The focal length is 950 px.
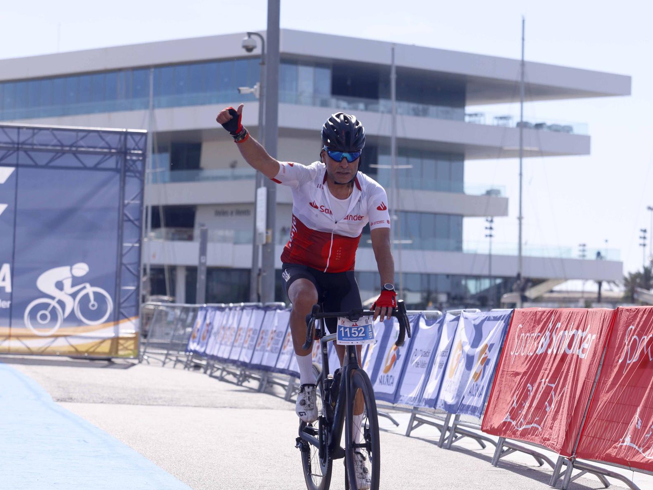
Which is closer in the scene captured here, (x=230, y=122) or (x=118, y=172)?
(x=230, y=122)

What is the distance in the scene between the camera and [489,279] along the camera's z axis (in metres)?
56.5

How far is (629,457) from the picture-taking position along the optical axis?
6.20 metres

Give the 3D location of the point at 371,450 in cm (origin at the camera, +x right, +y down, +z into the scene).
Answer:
(23, 105, 487)

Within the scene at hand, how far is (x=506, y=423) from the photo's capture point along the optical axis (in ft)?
26.2

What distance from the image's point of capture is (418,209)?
5539cm

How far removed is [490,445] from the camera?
9.69m

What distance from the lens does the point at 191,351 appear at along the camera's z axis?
2164 cm

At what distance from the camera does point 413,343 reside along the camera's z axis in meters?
10.5

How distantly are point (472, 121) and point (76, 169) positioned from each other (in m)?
36.8

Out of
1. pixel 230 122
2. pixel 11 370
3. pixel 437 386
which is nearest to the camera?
pixel 230 122

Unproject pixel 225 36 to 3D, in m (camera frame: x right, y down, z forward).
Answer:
(-5.48, -11.38, 51.93)

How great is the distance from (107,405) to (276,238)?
127 ft

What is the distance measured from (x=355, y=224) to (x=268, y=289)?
1465 centimetres

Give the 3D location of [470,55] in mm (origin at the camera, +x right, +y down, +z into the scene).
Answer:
(8345, -11015, 55420)

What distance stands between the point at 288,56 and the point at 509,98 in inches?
667

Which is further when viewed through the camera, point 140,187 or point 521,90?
point 521,90

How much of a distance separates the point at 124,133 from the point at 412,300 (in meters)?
34.2

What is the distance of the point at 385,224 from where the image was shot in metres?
5.58

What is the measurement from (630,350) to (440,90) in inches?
2058

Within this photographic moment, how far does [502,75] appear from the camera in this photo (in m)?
56.3

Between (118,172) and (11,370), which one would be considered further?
(118,172)

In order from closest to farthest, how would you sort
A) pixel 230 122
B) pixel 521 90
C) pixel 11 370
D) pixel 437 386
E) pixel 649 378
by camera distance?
pixel 230 122, pixel 649 378, pixel 437 386, pixel 11 370, pixel 521 90
